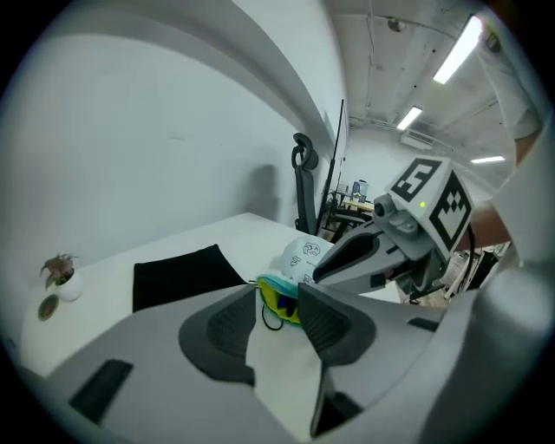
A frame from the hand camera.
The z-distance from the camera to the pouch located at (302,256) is 0.253 metres.
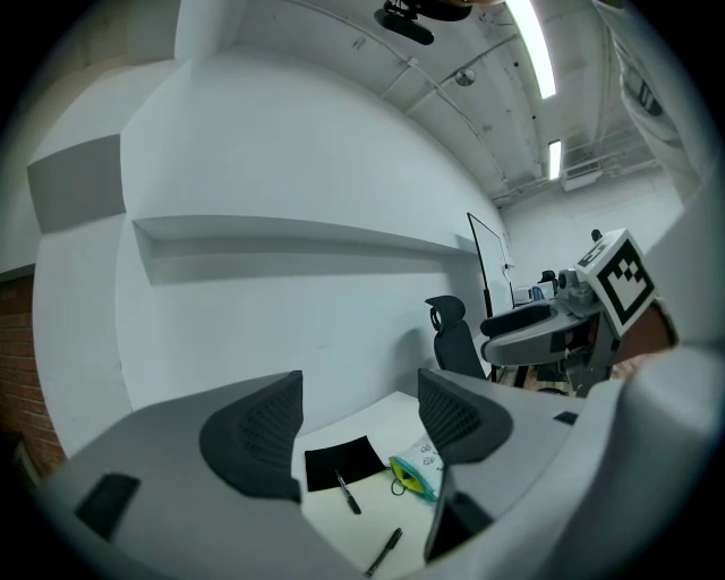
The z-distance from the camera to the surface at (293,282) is 0.622 metres.
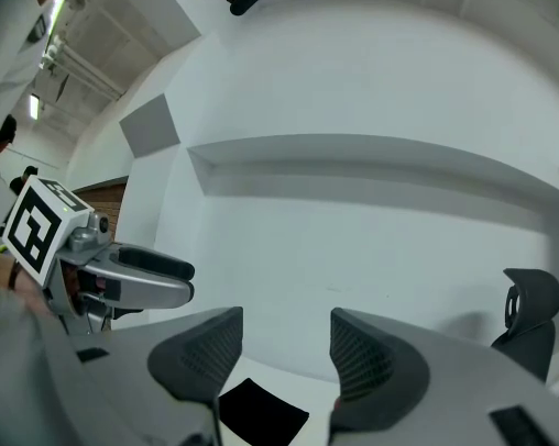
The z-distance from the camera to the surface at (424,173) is 0.452 metres.
